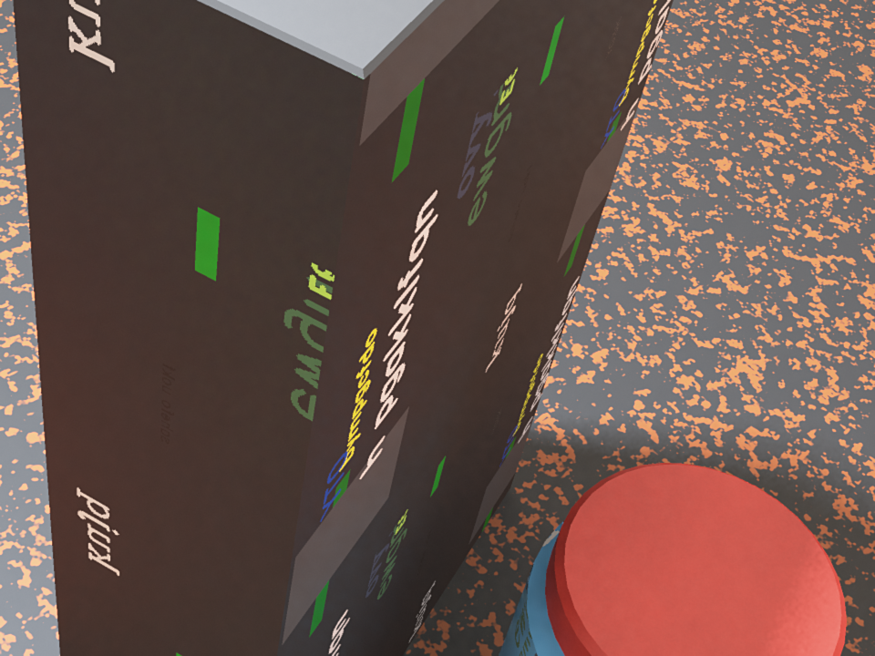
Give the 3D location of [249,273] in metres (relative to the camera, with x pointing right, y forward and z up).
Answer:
(-0.029, 0.221, 0.008)

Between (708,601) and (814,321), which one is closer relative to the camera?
(708,601)

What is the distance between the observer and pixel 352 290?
22.3 centimetres

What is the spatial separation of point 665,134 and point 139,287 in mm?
457

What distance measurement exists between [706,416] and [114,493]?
31.2 centimetres

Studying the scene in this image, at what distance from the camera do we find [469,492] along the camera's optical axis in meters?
0.430

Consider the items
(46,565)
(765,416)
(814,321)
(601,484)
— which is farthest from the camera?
(814,321)

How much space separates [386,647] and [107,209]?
0.228 meters

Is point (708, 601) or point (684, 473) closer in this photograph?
point (708, 601)

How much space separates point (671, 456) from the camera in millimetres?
534

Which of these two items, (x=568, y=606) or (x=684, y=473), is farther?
(x=684, y=473)

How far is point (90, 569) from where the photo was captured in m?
0.312

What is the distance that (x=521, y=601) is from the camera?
1.229 ft

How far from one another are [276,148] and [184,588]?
12.6 cm

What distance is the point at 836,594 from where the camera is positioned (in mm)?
357

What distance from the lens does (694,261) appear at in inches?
23.87

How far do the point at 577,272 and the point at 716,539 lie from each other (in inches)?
3.77

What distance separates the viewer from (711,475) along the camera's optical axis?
0.376m

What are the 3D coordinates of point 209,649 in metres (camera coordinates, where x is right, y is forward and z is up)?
(-0.049, 0.308, -0.069)

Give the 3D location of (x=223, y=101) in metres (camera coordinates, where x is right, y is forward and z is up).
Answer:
(-0.030, 0.200, 0.031)

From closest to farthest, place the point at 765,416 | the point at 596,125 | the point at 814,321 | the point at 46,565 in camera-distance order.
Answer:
the point at 596,125
the point at 46,565
the point at 765,416
the point at 814,321

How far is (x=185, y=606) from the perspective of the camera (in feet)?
0.987

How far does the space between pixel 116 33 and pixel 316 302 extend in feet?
0.159
